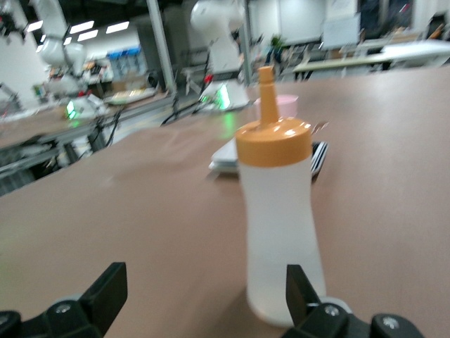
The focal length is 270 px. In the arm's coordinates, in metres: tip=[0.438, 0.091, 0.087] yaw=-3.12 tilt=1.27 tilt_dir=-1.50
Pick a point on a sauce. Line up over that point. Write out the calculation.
Sauce: pixel (280, 233)
Spot straight below the gripper: below the image
Error right in the image ≈ 0.050 m
Error up in the image ≈ 0.031 m
Image right, in the arm's axes = (cos(yaw), sin(yaw)) = (cos(-3.12), sin(-3.12)) = (-1.000, -0.022)
Image up, in the arm's axes = (-sin(yaw), cos(yaw)) = (0.022, -1.000)
Move = error right × image right + error up × image up = 0.050 × (-1.000, -0.022) + 0.031 × (0.022, -1.000) = (-0.049, -0.032) m
New position = tip + move = (0.438, 0.091) + (-0.049, -0.032) = (0.389, 0.059) m
Distance to move = √((-0.049)² + (-0.032)²) = 0.059 m
Lined up already (within 0.02 m)? 0.059 ≥ 0.02, so no
